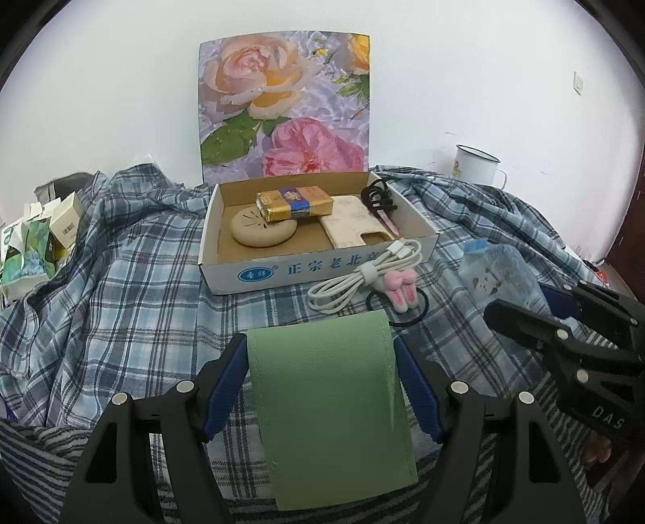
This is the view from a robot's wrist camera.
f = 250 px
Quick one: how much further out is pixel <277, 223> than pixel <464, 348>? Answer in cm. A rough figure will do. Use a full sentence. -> The depth of pixel <277, 223> minus the depth of pixel <464, 348> comes out to 10 cm.
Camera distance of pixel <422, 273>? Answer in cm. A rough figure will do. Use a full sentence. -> The distance between the lens and pixel <422, 273> is 25 cm.
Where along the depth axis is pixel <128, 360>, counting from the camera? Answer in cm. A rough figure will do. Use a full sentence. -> The camera is separated from pixel <128, 360> by 15 cm.
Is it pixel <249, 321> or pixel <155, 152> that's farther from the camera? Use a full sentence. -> Of pixel <249, 321> and pixel <155, 152>, the camera is farther from pixel <155, 152>.
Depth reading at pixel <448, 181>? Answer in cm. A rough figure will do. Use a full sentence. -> Measured from the camera, pixel <448, 181> is 38 cm away.
